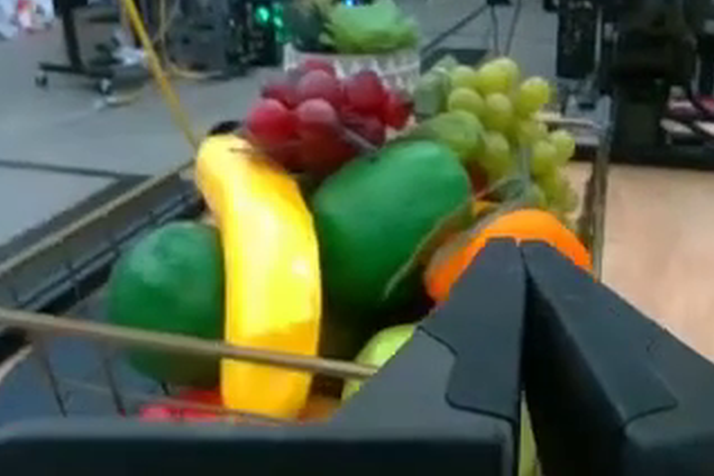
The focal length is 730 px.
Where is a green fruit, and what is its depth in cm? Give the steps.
Pixel: (376, 225)
Endpoints: (358, 159), (411, 265)
Size in pixels = √((411 − 358)² + (265 − 159)²) = 119 px
Physical size ≈ 5.1 cm
Distance from the camera = focal length × physical size ÷ size in pixels = 730 × 5.1 ÷ 119 = 31.3 cm
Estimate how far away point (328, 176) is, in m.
0.321
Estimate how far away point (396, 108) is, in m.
0.332
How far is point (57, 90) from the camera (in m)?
4.365
